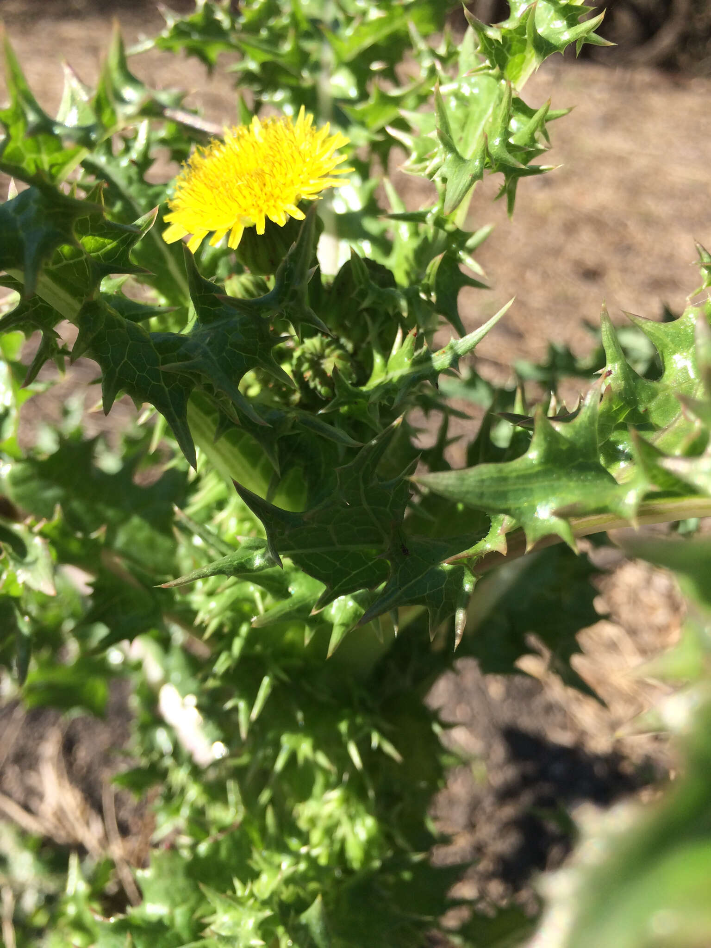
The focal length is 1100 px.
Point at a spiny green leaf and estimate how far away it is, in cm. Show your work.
Location: (543, 480)
Edges: (418, 482), (644, 485)
Size in pixels = √((644 - 418)² + (485 - 482)²) = 226 px
Physical size ≈ 2.7 cm
Depth = focal length × physical size / size in pixels = 1100 × 2.7 / 226 = 13.1 cm
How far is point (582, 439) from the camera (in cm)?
13.4
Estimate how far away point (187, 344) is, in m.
0.148
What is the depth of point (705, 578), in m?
0.091
